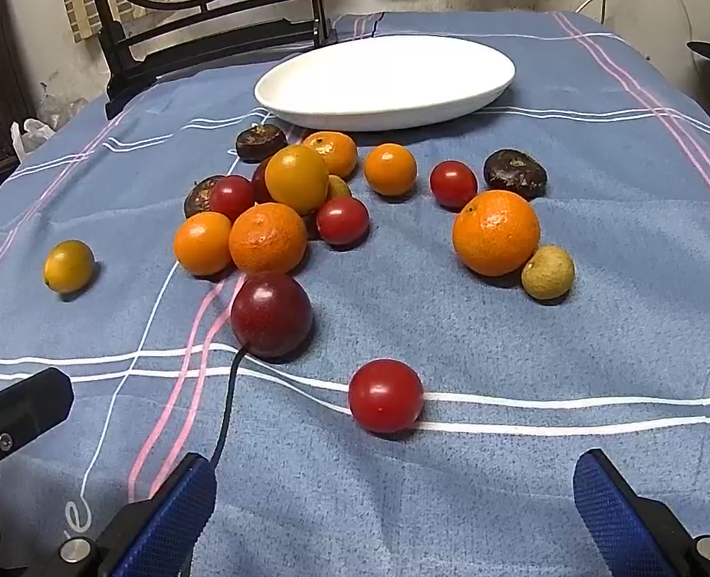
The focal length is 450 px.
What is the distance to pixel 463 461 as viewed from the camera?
161 millimetres

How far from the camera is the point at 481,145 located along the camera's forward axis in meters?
0.332

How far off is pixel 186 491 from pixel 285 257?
161 mm

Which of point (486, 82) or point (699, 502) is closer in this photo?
point (699, 502)

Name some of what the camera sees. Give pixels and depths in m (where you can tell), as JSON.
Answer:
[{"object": "red tomato", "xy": [386, 395], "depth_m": 0.162}, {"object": "dark red plum", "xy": [272, 314], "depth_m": 0.194}, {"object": "black cable", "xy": [227, 413]}]

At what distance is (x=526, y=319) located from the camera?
0.205 m

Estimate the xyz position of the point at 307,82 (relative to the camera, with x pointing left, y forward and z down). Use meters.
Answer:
(0.057, 0.466, -0.233)

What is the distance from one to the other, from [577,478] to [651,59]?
1430 mm

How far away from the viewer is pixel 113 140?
1.580 feet

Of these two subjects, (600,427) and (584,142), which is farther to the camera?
(584,142)

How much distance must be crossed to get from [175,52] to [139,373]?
1.947ft

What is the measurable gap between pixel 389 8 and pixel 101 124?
90.5 centimetres

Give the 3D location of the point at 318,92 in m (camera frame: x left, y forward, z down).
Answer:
(0.042, 0.449, -0.212)

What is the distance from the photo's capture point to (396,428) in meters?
0.163

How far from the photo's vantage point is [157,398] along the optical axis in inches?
7.65

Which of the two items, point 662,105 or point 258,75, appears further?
point 258,75

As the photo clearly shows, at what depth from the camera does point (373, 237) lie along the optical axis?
265 millimetres

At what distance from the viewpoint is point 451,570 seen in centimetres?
11.8
